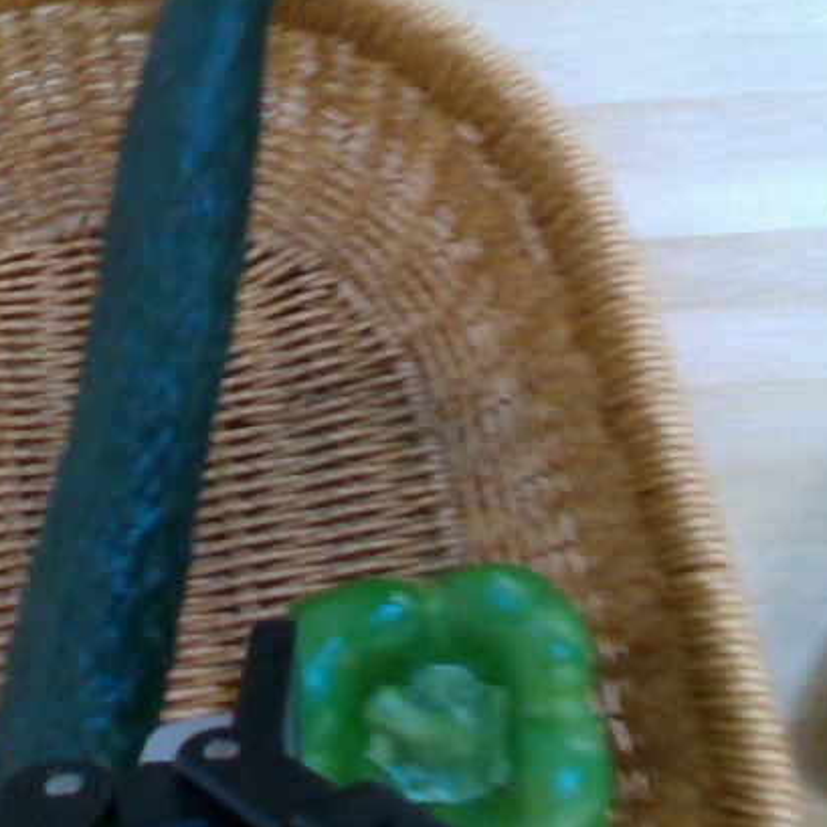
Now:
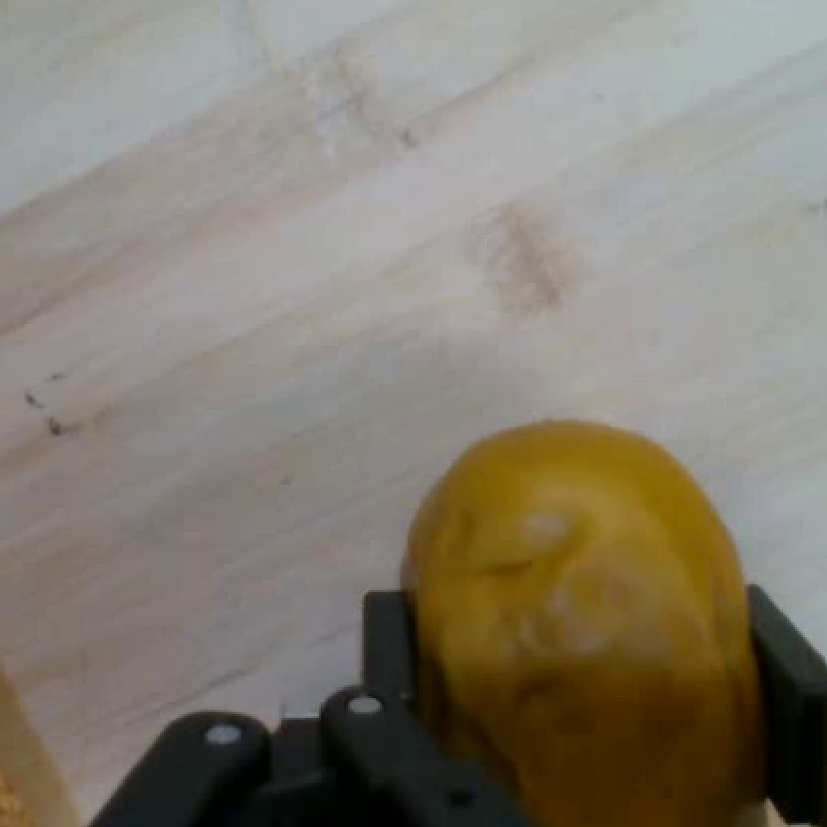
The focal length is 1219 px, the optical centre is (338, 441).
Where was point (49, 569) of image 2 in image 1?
hidden
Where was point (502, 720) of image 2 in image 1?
out of view
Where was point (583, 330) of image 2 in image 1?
out of view
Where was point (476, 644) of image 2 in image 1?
out of view
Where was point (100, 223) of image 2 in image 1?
[733, 268]
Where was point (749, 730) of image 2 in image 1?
out of view
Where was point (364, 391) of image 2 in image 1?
out of view
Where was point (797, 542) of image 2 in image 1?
out of view
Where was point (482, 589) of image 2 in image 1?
out of view
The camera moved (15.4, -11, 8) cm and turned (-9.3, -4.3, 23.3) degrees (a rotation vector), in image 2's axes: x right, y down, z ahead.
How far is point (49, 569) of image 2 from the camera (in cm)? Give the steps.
In image 1: hidden, so can't triangulate
Depth ≈ 25.7 cm
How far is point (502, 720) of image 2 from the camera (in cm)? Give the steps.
In image 1: out of view, so can't triangulate
Depth ≈ 15.4 cm
